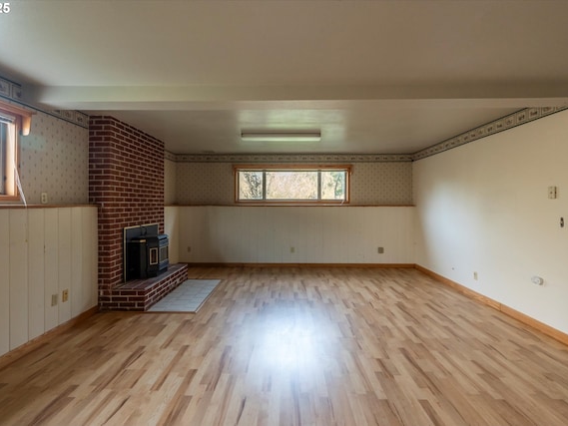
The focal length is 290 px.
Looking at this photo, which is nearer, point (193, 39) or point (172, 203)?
point (193, 39)

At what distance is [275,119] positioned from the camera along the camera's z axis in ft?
12.1

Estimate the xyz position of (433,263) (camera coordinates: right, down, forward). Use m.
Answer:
(2.71, 0.92, 5.32)

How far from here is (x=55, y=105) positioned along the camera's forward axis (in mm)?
2831

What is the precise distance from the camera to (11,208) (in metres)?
2.41

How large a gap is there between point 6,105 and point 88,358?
2219 millimetres

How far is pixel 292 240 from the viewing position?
20.0 feet

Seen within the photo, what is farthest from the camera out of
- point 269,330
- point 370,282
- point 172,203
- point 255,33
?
point 172,203

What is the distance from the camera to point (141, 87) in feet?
8.86

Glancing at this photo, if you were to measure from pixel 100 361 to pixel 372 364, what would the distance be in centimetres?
223

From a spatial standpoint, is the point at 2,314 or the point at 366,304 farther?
the point at 366,304

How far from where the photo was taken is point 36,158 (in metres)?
2.80

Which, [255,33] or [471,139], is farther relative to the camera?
[471,139]

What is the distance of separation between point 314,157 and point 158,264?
3705mm

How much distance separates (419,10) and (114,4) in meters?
1.64

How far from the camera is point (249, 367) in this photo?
7.65 ft

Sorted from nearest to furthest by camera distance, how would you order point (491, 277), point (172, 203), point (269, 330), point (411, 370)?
point (411, 370) < point (269, 330) < point (491, 277) < point (172, 203)

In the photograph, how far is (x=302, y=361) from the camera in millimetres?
2428

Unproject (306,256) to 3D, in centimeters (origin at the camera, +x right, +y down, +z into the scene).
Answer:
(48, 91, 612)

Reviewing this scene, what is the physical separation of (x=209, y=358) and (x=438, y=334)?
223 centimetres

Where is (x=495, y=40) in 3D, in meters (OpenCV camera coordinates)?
(1.36, -1.11, 1.89)

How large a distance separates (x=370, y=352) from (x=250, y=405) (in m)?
1.19

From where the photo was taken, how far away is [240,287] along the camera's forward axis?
182 inches
